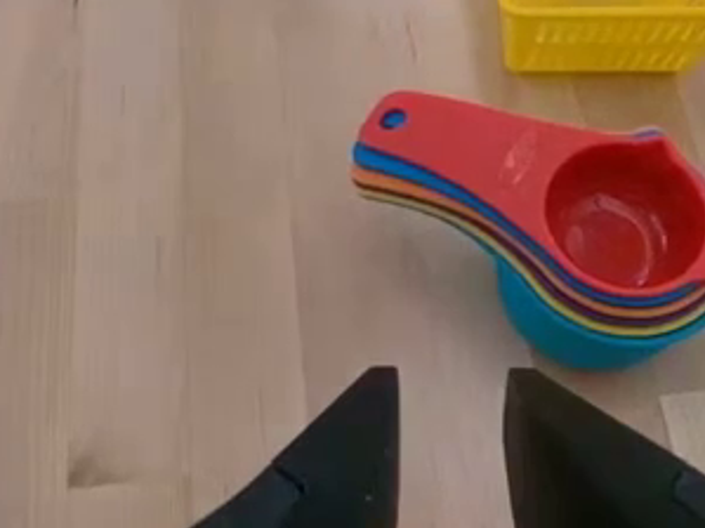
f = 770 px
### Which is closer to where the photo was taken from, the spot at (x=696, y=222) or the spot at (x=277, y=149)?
The spot at (x=696, y=222)

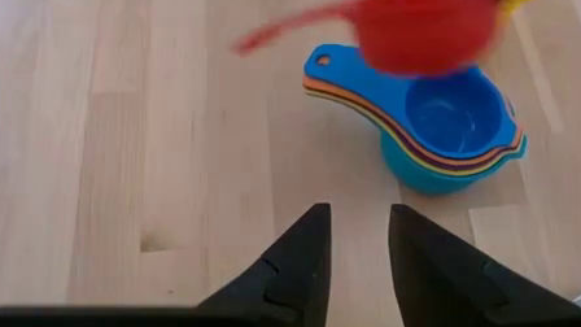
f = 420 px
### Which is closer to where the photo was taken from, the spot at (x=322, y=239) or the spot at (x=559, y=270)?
The spot at (x=322, y=239)

